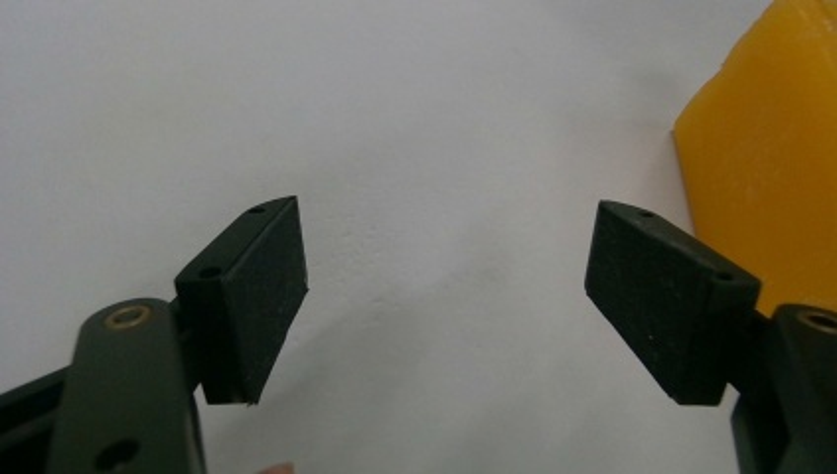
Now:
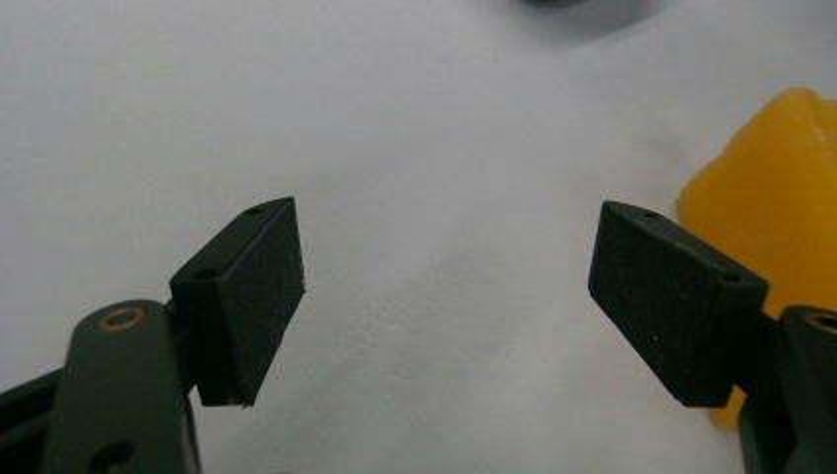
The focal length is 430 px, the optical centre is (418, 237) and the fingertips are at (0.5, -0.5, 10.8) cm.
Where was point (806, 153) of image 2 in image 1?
[815, 45]
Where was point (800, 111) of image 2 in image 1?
[805, 5]
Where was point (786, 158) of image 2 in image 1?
[793, 56]
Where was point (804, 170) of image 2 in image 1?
[813, 63]
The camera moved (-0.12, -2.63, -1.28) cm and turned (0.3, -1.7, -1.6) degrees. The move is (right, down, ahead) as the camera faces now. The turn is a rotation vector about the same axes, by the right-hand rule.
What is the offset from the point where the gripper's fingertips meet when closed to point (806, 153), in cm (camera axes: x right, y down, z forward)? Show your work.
Same point in image 1: (815, 45)
Lens distortion: small
With the camera's turn undone = (815, 45) rotated by (-0.3, 1.7, 1.6) degrees = (844, 54)
Shift in y = 54 - 153 = -99 px
Pixels from centre = 54 - 237 = -183 px
Depth = (focal length * move down - pixels from centre * move ahead) / shift = (430 * (-2.63) - (-183) * (-1.28)) / (-99) = (-1130.9 - 234.24) / (-99) = -1365.14 / (-99) = 13.8 cm
Right of the camera = (x - centre x) * depth / focal length = (806 - 418) * 13.8 / 430 = 12.5 cm
Down from the camera = (y - centre y) * depth / focal length = (153 - 237) * 13.8 / 430 = -2.7 cm
From the fingertips = (right, down, depth) - fingertips = (12.5, -2.7, 13.8) - (0.5, -0.5, 10.8) = (12.0, -2.2, 3.0) cm
If I closed now, would that point be between the fingertips? no
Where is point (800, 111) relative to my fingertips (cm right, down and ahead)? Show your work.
Same point in image 1: (805, 5)
Lens distortion: small
With the camera's turn undone = (805, 5) rotated by (-0.3, 1.7, 1.6) degrees = (834, 13)
Shift in y = 13 - 111 = -98 px
Pixels from centre = 13 - 237 = -224 px
Depth = (focal length * move down - pixels from centre * move ahead) / shift = (430 * (-2.63) - (-224) * (-1.28)) / (-98) = (-1130.9 - 286.72) / (-98) = -1417.62 / (-98) = 14.5 cm
Right of the camera = (x - centre x) * depth / focal length = (800 - 418) * 14.5 / 430 = 12.9 cm
Down from the camera = (y - centre y) * depth / focal length = (111 - 237) * 14.5 / 430 = -4.2 cm
From the fingertips = (right, down, depth) - fingertips = (12.9, -4.2, 14.5) - (0.5, -0.5, 10.8) = (12.4, -3.7, 3.7) cm
If I closed now, would that point be between the fingertips? no
